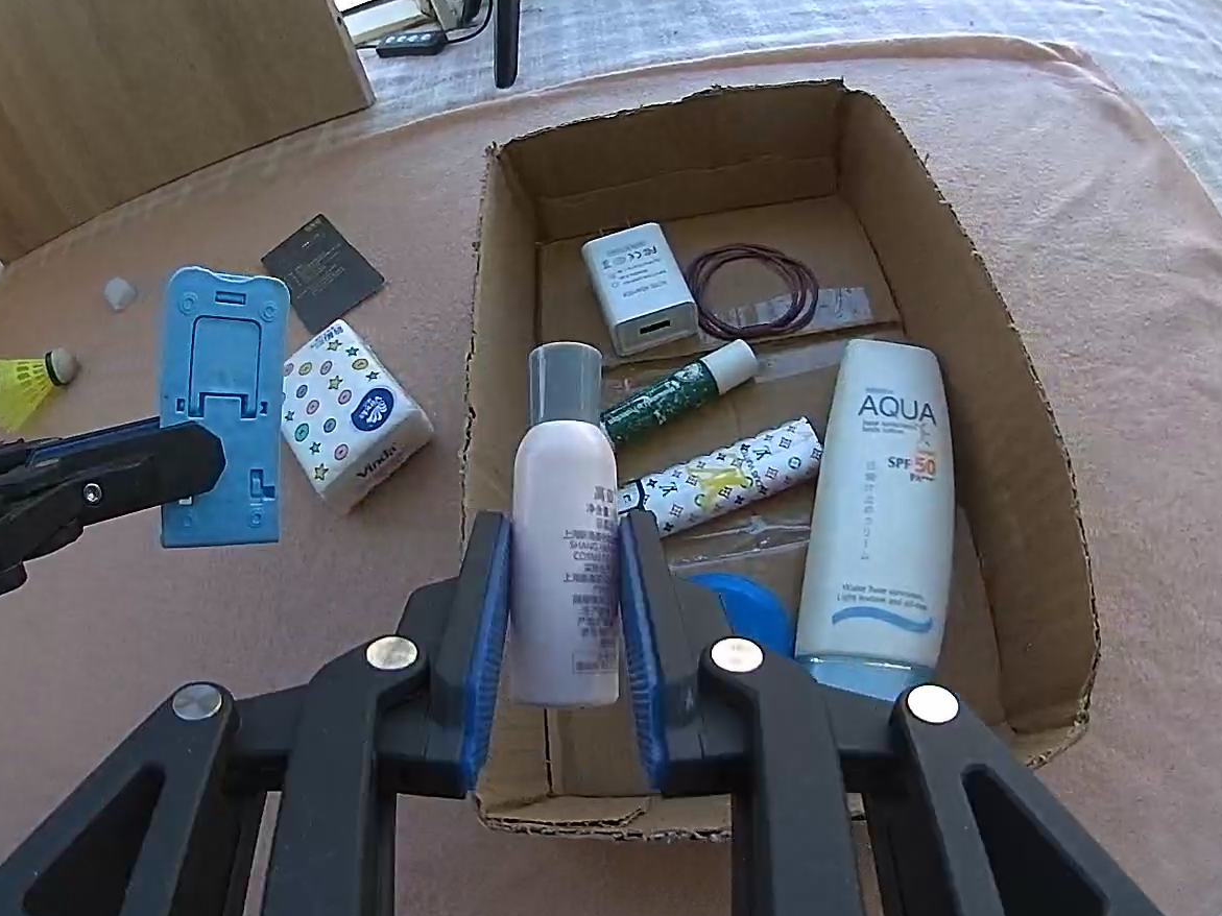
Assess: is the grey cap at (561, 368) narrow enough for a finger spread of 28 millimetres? Yes.
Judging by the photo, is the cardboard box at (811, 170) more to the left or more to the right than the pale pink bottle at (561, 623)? Right.
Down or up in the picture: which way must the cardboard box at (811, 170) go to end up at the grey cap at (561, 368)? Down.
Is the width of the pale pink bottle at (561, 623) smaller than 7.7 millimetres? No.
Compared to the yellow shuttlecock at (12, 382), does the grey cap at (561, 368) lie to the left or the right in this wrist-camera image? Right.
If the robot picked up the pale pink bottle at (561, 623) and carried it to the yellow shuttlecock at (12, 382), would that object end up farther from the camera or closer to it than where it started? Farther.
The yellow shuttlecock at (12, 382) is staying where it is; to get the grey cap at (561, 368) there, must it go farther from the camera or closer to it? Farther.
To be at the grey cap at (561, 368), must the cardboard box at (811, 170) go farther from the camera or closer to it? Closer.
